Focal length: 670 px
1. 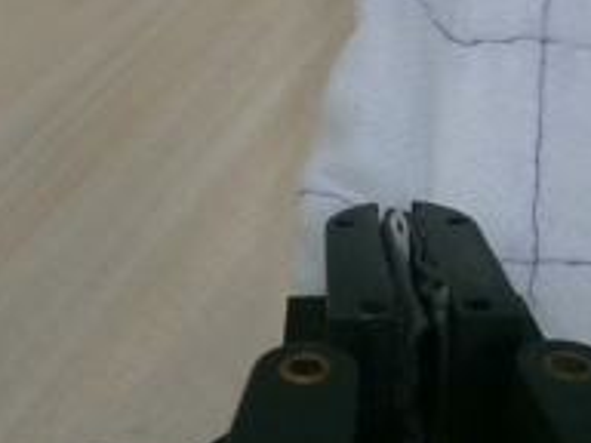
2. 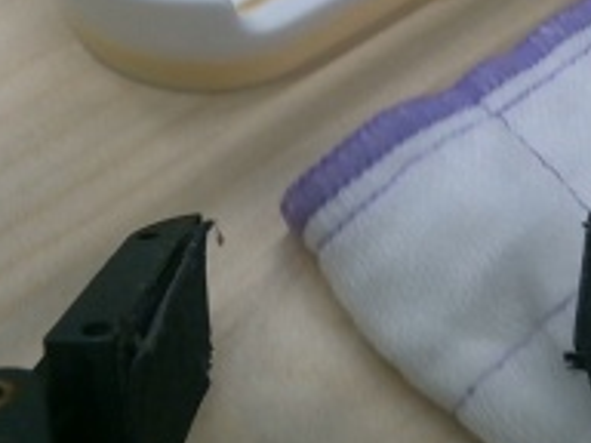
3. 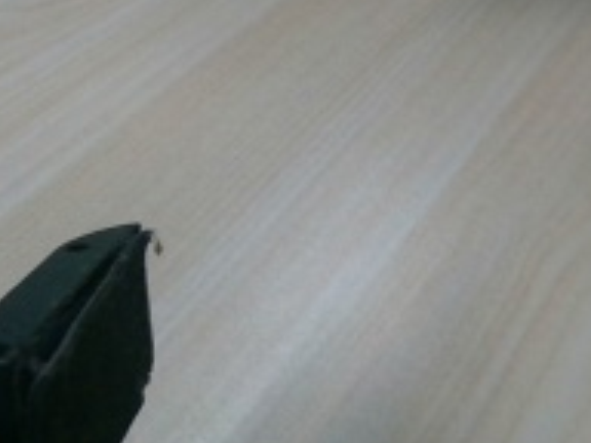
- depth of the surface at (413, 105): 18.8 cm
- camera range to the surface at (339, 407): 13.7 cm
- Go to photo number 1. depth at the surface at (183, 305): 11.9 cm
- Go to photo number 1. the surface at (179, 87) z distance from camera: 13.7 cm
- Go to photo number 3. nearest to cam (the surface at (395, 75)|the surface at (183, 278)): the surface at (183, 278)
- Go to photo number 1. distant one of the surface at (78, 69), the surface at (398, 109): the surface at (78, 69)
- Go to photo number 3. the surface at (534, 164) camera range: 17.7 cm
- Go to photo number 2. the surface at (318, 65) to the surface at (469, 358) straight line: 7.1 cm
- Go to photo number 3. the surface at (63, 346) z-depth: 7.3 cm
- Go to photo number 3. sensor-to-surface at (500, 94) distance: 19.1 cm
